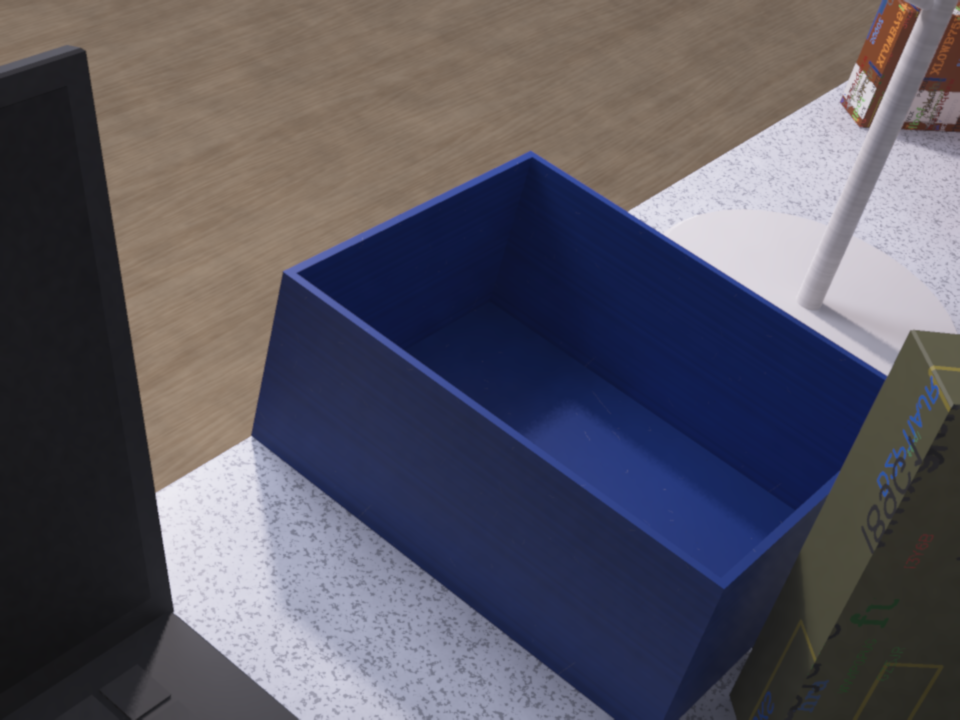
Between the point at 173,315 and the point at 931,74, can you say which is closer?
the point at 931,74

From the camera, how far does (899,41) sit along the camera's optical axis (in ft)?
3.08

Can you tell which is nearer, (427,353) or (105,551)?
(105,551)

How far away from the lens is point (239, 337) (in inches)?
71.99

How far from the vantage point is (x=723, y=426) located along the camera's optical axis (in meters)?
0.70

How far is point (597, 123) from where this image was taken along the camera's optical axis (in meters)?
2.37

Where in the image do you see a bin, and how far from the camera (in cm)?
(594, 392), 72.2 cm

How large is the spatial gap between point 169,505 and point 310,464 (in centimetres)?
5.6

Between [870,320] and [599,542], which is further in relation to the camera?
[870,320]

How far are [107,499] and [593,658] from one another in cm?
17.6

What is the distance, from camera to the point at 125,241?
191.3cm

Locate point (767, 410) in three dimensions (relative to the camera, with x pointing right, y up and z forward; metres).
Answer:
(0.117, -0.020, 0.682)

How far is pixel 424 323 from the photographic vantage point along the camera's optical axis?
28.16 inches

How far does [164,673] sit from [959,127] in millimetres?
642

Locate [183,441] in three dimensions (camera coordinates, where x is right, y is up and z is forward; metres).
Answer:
(-0.297, -0.082, 1.684)

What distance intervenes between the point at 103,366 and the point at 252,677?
0.404 feet

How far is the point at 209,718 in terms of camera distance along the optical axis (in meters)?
0.53

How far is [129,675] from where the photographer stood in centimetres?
53.8
